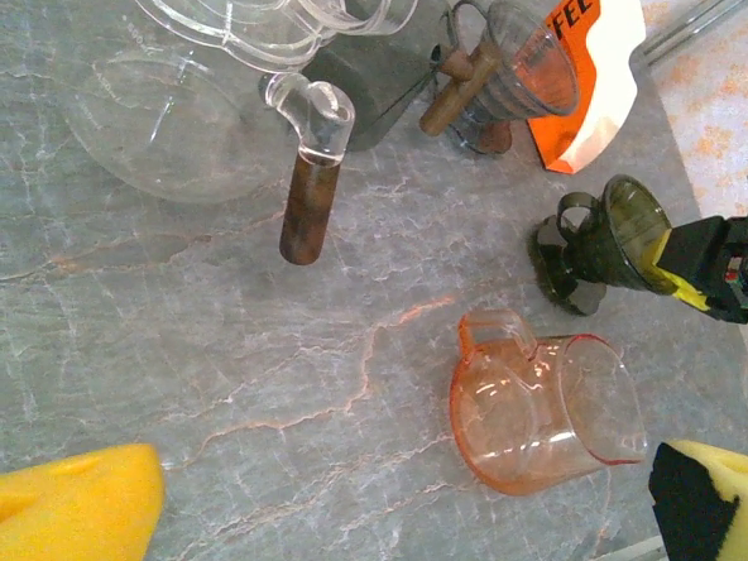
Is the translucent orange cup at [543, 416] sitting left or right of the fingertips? The answer is right.
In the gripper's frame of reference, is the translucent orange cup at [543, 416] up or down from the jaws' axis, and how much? The gripper should go 11.0 centimeters down.
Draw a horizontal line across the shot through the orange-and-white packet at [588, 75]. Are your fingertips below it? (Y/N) Y.
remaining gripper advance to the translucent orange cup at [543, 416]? About 14.3 centimeters.
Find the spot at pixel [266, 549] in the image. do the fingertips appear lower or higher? The fingertips are higher in the image.
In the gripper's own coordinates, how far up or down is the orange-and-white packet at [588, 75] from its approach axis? Move the gripper 4.8 centimeters up.
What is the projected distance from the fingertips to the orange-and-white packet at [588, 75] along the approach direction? About 41.1 centimeters, forward only.
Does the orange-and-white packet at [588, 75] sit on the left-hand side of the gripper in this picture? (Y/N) N
